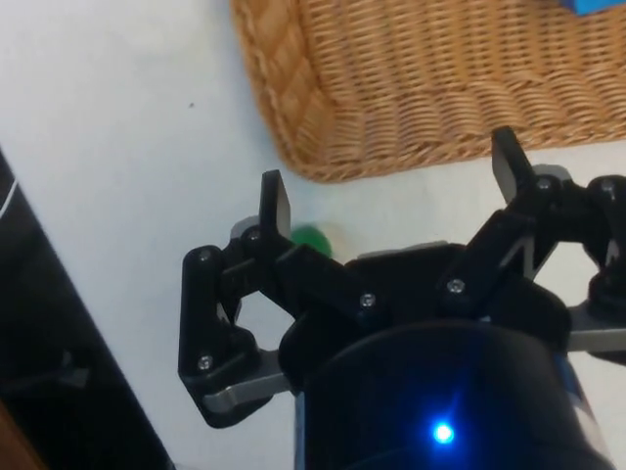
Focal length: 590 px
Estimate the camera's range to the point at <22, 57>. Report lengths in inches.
17.3 inches
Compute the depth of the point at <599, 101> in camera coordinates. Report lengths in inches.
15.3 inches
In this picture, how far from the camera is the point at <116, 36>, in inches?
16.7 inches
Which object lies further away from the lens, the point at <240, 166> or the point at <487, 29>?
the point at <240, 166>
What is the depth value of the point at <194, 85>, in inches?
17.2 inches
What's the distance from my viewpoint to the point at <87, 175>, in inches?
19.2 inches
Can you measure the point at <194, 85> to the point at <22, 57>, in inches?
5.0 inches
